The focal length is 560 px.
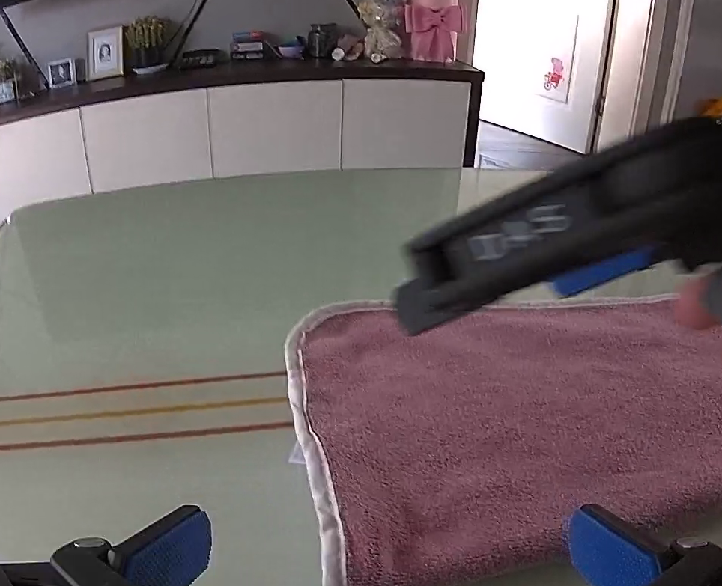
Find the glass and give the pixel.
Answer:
(87, 410)

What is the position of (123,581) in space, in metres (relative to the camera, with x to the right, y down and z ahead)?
(-0.038, 0.044, 0.075)

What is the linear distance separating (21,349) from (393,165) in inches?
57.02

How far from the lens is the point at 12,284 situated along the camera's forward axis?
1.234 feet

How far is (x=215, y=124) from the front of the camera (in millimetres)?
1509

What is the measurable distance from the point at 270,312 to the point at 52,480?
16.2 centimetres

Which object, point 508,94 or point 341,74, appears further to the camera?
point 508,94

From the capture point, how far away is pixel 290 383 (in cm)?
26.6

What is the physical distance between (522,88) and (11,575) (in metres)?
2.76

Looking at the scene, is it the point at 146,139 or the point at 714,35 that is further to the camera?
the point at 714,35

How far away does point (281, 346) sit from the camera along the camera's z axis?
305 mm

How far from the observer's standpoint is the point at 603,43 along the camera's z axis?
6.767 ft

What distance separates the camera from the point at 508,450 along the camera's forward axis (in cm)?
23.1

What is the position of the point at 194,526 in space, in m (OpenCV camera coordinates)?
(-0.038, 0.052, 0.115)

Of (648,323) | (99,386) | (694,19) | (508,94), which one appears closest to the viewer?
(99,386)

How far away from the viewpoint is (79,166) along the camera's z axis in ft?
4.87

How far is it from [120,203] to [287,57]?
1.33 metres

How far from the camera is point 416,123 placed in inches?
63.01
